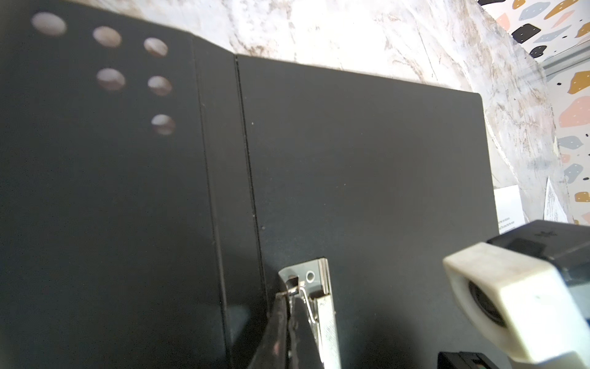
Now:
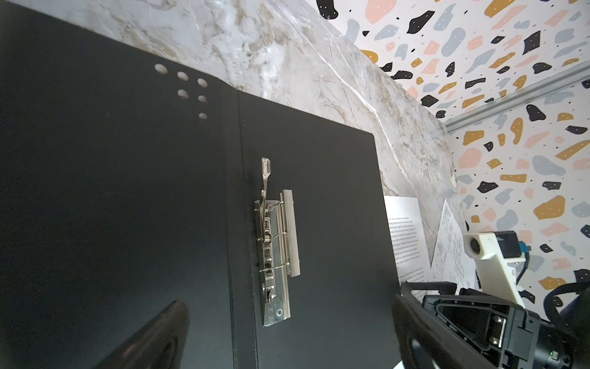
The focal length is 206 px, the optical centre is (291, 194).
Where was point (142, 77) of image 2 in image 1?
[47, 53]
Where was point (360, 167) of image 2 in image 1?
[450, 156]
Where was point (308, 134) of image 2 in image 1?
[375, 118]
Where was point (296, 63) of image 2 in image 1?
out of view
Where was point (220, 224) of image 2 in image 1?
[245, 326]
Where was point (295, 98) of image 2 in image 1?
[350, 56]
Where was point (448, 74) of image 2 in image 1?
out of view
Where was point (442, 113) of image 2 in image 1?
[541, 49]
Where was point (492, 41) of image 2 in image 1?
out of view
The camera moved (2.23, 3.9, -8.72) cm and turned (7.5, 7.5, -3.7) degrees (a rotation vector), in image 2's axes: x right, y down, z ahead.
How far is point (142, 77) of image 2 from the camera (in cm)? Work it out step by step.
In image 1: (47, 53)
Lens distortion: small, but non-square pixels can throw off triangulation
Depth by eye ≈ 15.0 cm
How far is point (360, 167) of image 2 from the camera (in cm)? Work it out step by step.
In image 1: (450, 156)
Lens distortion: small
Corrected for the turn = (450, 156) rotated by (-7.5, -7.5, 3.7) degrees = (410, 194)
Shift in x = 410 - 360 = 50 px
Pixels from centre = 410 - 291 = 119 px
Depth = (focal length * move right - pixels from centre * move ahead) / shift = (206 * 2.23 - 119 * (-8.72)) / 50 = (459.38 - (-1037.68)) / 50 = 1497.06 / 50 = 29.9 cm
